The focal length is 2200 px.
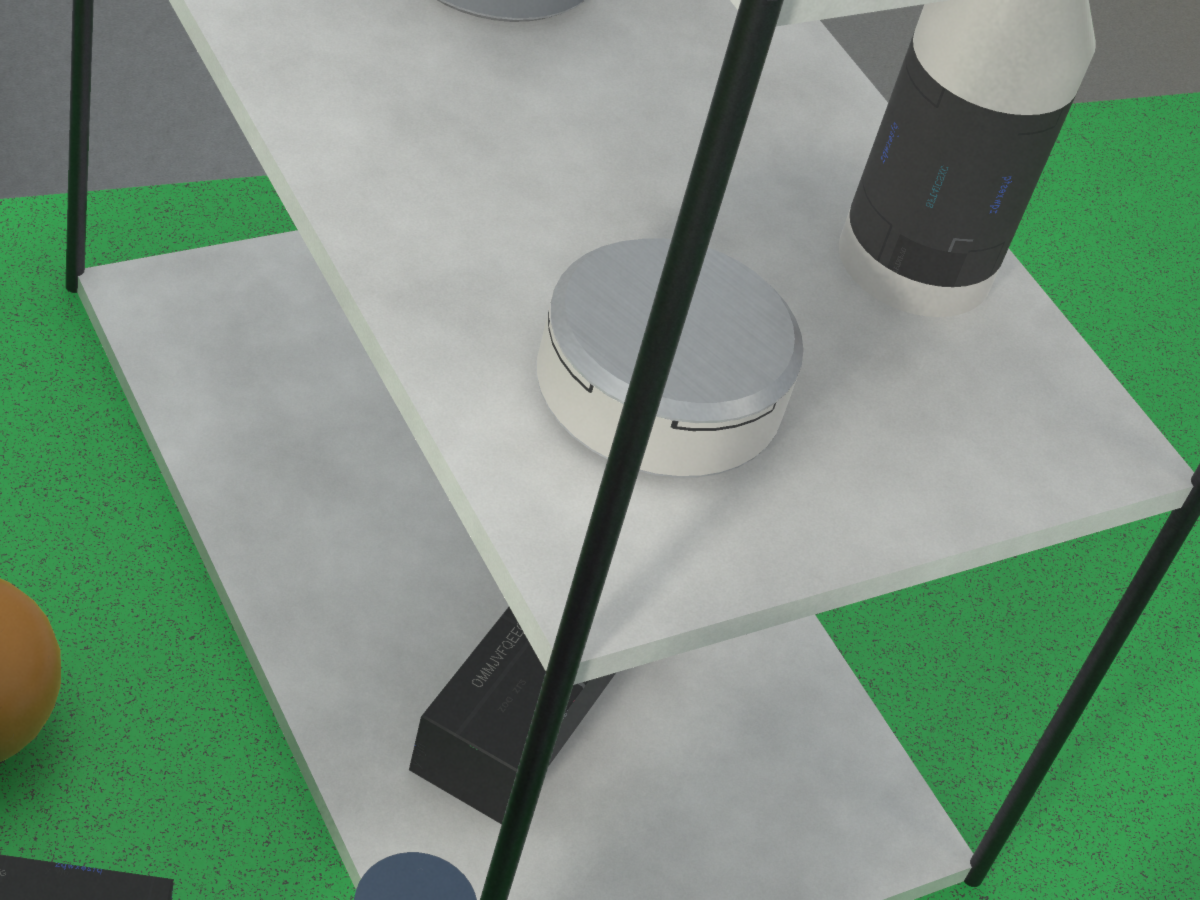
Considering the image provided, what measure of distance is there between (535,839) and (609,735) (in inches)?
2.55

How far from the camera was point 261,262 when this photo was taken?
43.59 inches

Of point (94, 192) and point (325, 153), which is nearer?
point (325, 153)

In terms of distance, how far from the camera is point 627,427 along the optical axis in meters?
0.575

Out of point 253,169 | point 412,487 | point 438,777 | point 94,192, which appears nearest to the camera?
point 438,777

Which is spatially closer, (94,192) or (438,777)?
(438,777)

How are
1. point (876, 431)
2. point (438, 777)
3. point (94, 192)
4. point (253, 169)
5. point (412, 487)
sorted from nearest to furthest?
point (876, 431) → point (438, 777) → point (412, 487) → point (94, 192) → point (253, 169)

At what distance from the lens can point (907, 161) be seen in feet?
2.489

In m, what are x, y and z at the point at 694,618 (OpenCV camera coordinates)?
(0.029, 0.052, 0.678)

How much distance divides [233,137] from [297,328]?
139.4cm

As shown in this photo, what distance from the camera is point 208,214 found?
3.741ft

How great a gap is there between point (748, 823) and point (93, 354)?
0.390 metres

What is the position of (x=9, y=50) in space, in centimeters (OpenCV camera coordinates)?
(-65.8, -44.5, 244.7)

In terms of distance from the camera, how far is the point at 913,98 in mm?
747

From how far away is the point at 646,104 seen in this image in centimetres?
85.0

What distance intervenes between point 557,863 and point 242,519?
0.720ft

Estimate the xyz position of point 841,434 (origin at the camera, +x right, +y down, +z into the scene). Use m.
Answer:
(0.082, -0.005, 0.746)

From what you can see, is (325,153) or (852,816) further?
(852,816)

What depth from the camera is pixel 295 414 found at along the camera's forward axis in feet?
3.415

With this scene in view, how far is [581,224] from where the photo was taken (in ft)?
2.606

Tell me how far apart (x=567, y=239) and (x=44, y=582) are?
1.042ft

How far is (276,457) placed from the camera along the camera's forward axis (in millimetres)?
1020

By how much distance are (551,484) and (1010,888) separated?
0.359 m
